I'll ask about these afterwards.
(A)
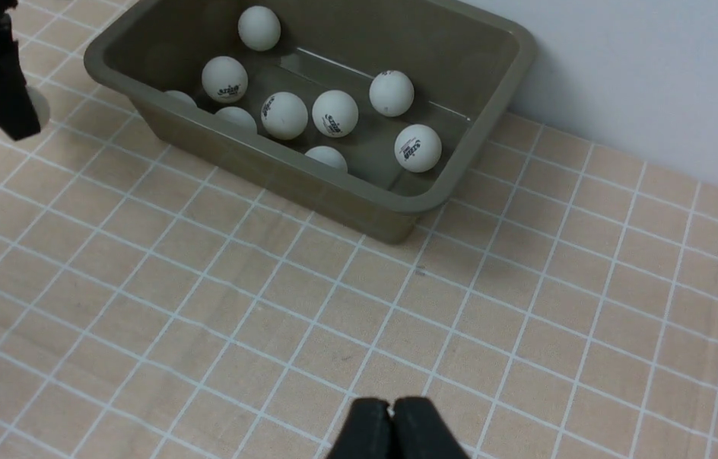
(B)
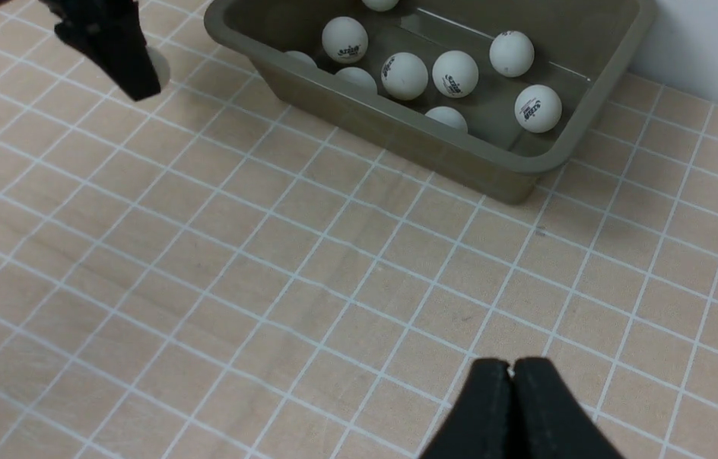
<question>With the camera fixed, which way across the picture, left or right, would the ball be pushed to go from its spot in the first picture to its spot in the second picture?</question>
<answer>right</answer>
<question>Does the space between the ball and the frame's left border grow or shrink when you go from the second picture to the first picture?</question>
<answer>shrink</answer>
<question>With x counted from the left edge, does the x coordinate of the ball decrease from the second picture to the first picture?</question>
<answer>yes</answer>
